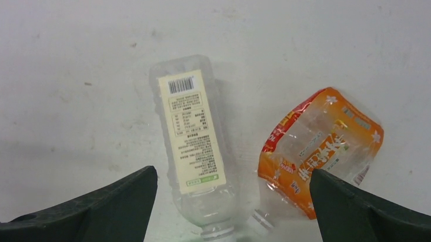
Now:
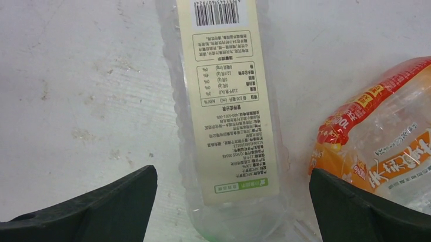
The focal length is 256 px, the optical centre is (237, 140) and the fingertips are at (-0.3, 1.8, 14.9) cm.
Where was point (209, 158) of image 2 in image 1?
[182, 165]
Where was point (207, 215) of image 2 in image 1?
[185, 202]
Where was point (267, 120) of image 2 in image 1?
[214, 139]
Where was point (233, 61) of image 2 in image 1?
[191, 109]
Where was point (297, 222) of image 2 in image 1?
[256, 212]
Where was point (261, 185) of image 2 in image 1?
[214, 179]
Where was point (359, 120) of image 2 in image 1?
[281, 134]
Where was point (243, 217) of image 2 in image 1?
[207, 201]
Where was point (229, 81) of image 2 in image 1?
[190, 120]
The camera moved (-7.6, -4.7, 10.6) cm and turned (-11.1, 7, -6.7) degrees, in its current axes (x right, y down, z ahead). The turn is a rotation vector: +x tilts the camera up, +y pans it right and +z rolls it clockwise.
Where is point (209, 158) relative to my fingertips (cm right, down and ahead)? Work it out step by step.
Same point in image 1: (182, 165)
Lens distortion: small
With the camera's turn undone = (182, 165) rotated by (11.1, -7, 6.7) degrees = (148, 107)
Shift in x = 148 - 209 = -61 px
Pixels from centre = 148 - 237 = -89 px
Depth = (focal length * move right - pixels from centre * move ahead) / shift = (256 * (-7.6) - (-89) * 10.6) / (-61) = (-1945.6 - (-943.4)) / (-61) = -1002.2 / (-61) = 16.4 cm
Right of the camera = (x - centre x) * depth / focal length = (209 - 237) * 16.4 / 256 = -1.8 cm
Down from the camera = (y - centre y) * depth / focal length = (158 - 140) * 16.4 / 256 = 1.2 cm
Offset = (right, down, depth) - fingertips = (-1.8, 1.2, 16.4) - (-0.3, 1.8, 14.9) = (-1.5, -0.6, 1.5) cm
Would closing now pinch that exact spot? no
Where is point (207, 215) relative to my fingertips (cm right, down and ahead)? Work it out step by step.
Same point in image 1: (185, 202)
Lens distortion: small
With the camera's turn undone = (185, 202) rotated by (11.1, -7, 6.7) degrees = (149, 144)
Shift in y = 144 - 215 = -71 px
Pixels from centre = 144 - 140 = 4 px
Depth = (focal length * move down - pixels from centre * move ahead) / shift = (256 * (-4.7) - 4 * 10.6) / (-71) = (-1203.2 - 42.4) / (-71) = -1245.6 / (-71) = 17.5 cm
Right of the camera = (x - centre x) * depth / focal length = (207 - 237) * 17.5 / 256 = -2.1 cm
Down from the camera = (y - centre y) * depth / focal length = (215 - 140) * 17.5 / 256 = 5.1 cm
Offset = (right, down, depth) - fingertips = (-2.1, 5.1, 17.5) - (-0.3, 1.8, 14.9) = (-1.8, 3.3, 2.6) cm
Would closing now pinch that exact spot? no
